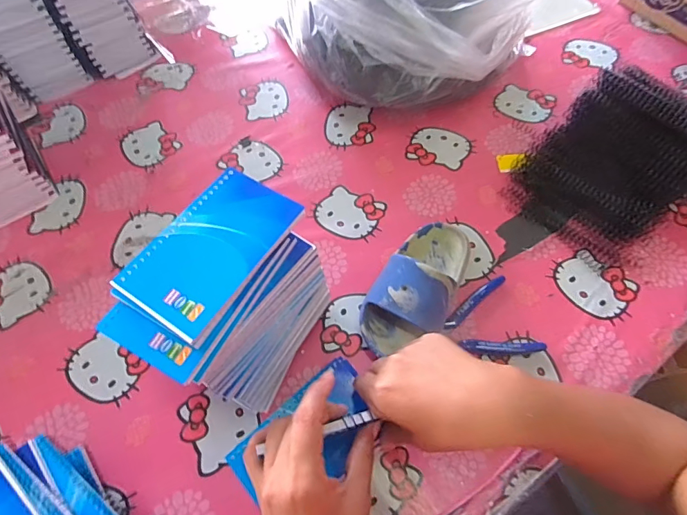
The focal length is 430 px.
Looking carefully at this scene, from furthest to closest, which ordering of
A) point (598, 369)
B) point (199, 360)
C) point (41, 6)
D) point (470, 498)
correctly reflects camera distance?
point (41, 6), point (598, 369), point (470, 498), point (199, 360)

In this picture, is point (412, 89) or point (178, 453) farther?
point (412, 89)

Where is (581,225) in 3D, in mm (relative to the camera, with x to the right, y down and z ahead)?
(285, -39, 519)

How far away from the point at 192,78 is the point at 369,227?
395mm

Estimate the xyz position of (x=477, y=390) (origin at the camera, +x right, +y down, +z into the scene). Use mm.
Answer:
(87, 86, 285)

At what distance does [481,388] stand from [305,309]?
0.579 feet

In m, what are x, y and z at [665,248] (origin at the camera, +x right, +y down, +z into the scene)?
(0.374, -0.011, 0.505)

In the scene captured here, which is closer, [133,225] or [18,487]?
[18,487]

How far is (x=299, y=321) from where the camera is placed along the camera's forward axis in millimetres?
406

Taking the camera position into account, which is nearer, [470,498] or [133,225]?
[470,498]

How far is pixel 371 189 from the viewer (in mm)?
564

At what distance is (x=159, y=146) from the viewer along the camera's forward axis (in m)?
0.611

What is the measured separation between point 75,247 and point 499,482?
21.17 inches

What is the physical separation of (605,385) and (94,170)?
0.675 meters

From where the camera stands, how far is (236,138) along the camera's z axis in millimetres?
614

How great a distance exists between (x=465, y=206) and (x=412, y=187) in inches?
2.78

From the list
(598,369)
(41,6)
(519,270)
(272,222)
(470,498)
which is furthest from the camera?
(41,6)

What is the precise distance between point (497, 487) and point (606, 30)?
0.723 m

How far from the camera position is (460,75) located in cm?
53.7

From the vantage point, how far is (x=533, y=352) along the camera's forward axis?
17.78 inches

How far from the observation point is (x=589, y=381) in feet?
1.441

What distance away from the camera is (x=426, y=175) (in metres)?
0.573

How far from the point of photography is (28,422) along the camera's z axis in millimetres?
441
